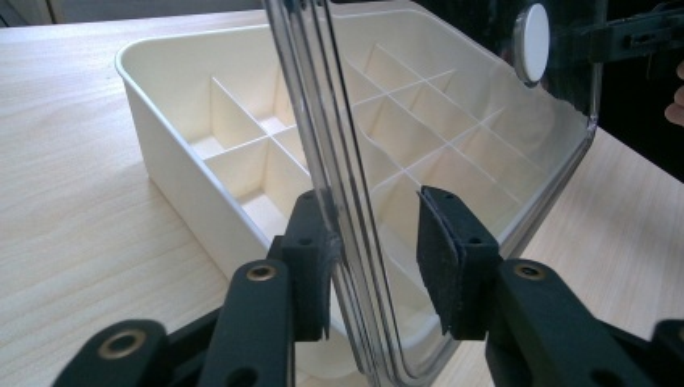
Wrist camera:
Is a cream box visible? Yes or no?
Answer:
Yes
